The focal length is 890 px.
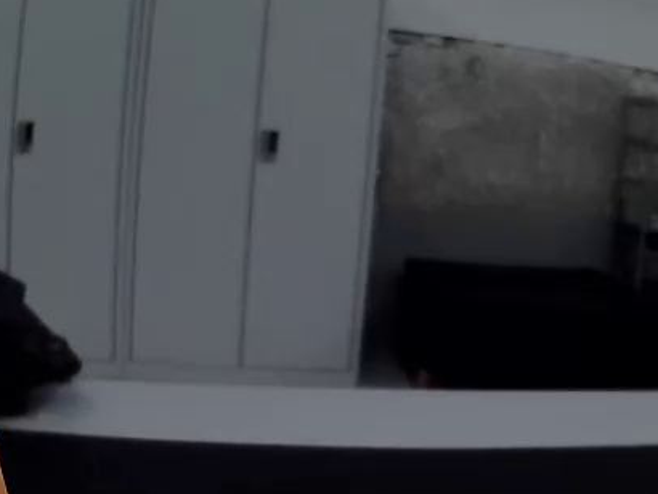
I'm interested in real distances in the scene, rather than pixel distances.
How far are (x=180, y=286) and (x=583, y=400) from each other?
2.569 meters

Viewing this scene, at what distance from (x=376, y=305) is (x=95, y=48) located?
71.86 inches

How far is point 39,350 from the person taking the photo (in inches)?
36.83

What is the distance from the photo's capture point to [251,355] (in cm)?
365.2

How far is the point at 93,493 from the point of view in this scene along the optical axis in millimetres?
720

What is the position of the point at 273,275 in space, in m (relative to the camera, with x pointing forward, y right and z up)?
(3.599, -0.225, -0.113)

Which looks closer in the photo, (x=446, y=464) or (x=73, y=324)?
(x=446, y=464)

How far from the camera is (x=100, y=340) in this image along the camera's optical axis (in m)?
3.560

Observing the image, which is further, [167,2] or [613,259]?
[613,259]

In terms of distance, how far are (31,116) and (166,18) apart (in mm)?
671

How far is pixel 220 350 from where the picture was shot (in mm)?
3634

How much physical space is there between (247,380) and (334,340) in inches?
15.66

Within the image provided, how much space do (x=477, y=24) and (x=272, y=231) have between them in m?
1.482

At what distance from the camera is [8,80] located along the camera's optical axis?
3.327 m

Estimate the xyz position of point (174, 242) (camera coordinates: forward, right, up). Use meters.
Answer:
(3.530, -0.624, 0.020)

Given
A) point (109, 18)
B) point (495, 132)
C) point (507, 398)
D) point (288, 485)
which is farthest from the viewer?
point (495, 132)

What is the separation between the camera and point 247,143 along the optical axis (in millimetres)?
3496

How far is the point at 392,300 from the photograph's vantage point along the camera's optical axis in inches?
167.30

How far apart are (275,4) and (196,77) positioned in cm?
43.2

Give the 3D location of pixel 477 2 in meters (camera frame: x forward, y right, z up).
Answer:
(4.075, 0.710, 1.195)

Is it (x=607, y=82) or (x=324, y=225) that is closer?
(x=324, y=225)

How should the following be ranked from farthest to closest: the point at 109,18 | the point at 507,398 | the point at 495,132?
1. the point at 495,132
2. the point at 109,18
3. the point at 507,398

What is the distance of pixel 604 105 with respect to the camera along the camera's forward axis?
166.94 inches
